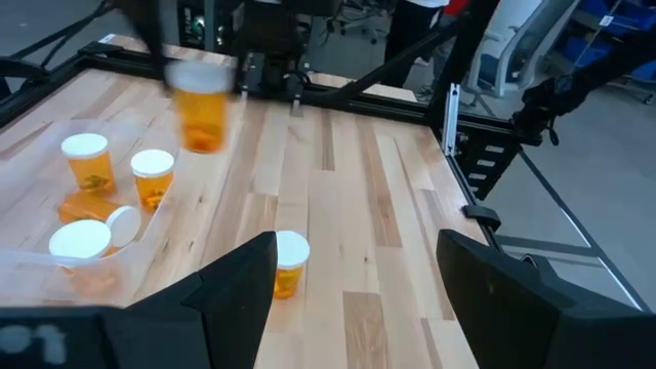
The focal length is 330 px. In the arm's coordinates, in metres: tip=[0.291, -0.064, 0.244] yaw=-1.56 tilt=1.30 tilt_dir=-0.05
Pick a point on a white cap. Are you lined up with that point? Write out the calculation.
White cap: pixel (151, 162)
Spot straight below the gripper: below the picture
Gap right in the picture ≈ -0.185 m
Gap up in the picture ≈ 0.246 m
Picture right, in the arm's axes = (cos(yaw), sin(yaw)) = (cos(-1.56), sin(-1.56)) = (0.011, -1.000)
Picture up, in the arm's axes = (-sin(yaw), cos(yaw)) = (1.000, 0.011)
Move = gap right × picture right + gap up × picture up = -0.185 × (0.011, -1.000) + 0.246 × (1.000, 0.011) = (0.244, 0.188) m
Target = tip + move = (0.291, -0.064) + (0.244, 0.188) = (0.535, 0.124) m
Length of the move = √(0.244² + 0.188²) = 0.308 m
Lined up (within 0.02 m)? 0.308 ≥ 0.02, so no
